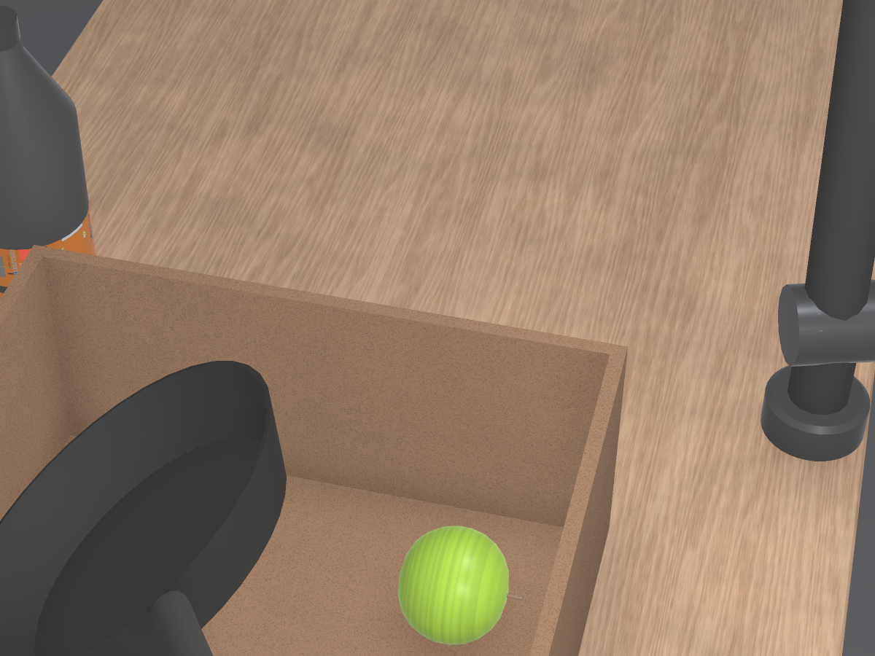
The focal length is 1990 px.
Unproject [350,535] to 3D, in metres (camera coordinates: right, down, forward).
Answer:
(-0.059, 0.142, 1.356)

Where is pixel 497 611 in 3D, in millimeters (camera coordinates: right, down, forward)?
(38, 179, 1256)

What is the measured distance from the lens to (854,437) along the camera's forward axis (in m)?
1.407

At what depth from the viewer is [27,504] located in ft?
4.100

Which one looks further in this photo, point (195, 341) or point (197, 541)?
point (195, 341)

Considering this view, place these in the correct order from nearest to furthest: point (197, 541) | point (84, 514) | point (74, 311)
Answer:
point (197, 541) → point (84, 514) → point (74, 311)

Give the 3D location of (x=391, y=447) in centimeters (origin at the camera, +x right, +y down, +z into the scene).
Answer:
(-3.2, 8.2, 135.2)

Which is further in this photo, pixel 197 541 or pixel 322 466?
pixel 322 466

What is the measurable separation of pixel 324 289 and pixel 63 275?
11.05 inches

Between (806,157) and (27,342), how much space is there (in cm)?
70.9

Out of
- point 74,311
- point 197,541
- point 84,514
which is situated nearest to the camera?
point 197,541

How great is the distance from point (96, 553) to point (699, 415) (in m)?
0.467

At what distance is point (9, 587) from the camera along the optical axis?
121.9cm

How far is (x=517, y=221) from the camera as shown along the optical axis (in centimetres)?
161.5

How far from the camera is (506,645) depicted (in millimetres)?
1287

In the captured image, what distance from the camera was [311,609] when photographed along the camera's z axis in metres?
1.307

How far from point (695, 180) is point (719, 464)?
1.080 feet

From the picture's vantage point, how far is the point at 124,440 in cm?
125.9

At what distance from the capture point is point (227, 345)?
132.5 centimetres

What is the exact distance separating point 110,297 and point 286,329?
12.2cm

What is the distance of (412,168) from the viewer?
1666 mm

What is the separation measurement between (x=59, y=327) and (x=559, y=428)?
0.348m
